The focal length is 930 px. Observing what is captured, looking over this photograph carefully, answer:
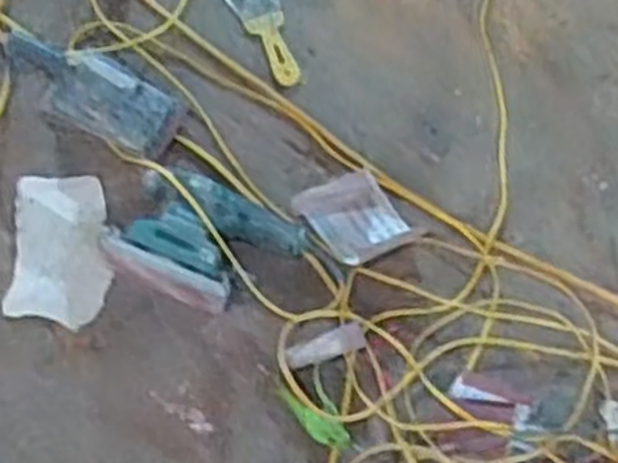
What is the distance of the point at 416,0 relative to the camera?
1.407 metres

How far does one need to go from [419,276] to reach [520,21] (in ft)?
1.434

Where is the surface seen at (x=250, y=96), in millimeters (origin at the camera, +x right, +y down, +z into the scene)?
(-88, -202, 1383)

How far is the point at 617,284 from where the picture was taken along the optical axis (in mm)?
1310

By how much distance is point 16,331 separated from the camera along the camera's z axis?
1.276m

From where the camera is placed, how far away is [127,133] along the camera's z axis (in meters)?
1.285

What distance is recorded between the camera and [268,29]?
1402 mm

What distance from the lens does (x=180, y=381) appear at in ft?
4.123

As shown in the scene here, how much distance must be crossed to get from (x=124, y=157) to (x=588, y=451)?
0.739m

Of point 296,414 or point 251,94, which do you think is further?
point 251,94

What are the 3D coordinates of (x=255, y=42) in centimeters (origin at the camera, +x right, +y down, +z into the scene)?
(-8.1, -28.7, 140.2)

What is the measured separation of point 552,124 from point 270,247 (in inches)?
17.90

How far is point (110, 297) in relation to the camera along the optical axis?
50.72 inches

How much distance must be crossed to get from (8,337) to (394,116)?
63.2 cm

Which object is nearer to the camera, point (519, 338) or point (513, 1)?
point (519, 338)

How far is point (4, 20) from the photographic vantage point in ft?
4.572

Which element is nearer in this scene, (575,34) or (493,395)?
(493,395)

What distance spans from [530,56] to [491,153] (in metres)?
0.168

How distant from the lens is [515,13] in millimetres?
1412

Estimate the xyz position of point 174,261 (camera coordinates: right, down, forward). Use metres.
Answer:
(-0.176, 0.040, 1.216)

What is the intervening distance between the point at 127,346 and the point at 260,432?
0.710 feet
